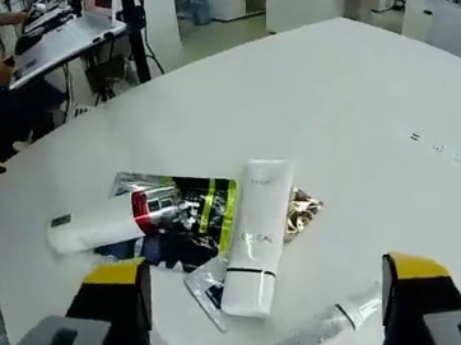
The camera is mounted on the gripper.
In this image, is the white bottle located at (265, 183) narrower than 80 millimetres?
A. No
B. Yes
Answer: B
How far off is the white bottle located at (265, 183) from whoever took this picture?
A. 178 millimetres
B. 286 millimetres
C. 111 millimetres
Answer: B
